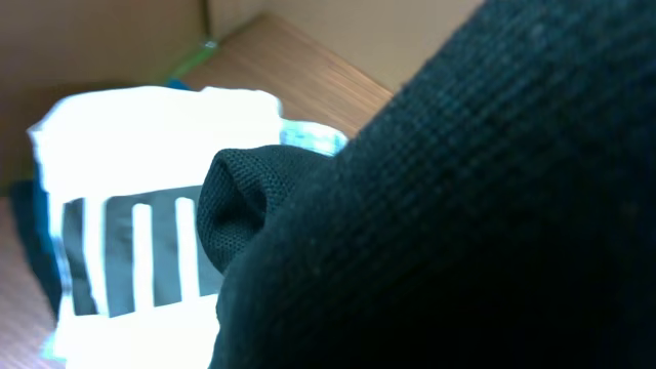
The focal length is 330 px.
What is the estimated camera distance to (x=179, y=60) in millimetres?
456

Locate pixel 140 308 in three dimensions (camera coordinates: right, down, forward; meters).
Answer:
(-0.168, 0.109, 0.294)

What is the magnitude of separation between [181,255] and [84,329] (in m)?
0.10

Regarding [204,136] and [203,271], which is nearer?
[203,271]

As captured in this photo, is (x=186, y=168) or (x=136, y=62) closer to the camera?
(x=186, y=168)

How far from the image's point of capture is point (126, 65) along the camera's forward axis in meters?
0.39

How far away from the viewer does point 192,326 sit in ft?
0.98

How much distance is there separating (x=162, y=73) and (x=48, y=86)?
13.9 cm

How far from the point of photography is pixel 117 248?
1.002ft

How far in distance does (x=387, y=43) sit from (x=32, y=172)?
17.85 inches

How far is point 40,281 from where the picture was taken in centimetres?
31.0

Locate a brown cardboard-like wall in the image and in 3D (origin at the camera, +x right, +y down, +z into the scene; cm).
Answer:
(103, 41), at (-23.7, -15.1, 34.6)

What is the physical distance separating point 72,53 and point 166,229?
0.20 meters

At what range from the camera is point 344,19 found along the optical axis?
0.48m

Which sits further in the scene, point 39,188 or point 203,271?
point 39,188

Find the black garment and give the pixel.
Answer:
(462,205)

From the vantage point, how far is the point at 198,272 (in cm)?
30.9

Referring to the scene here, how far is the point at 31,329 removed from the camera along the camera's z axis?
29.5 cm

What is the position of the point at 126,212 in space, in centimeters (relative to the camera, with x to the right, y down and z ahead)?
(-19.4, 2.6, 31.6)
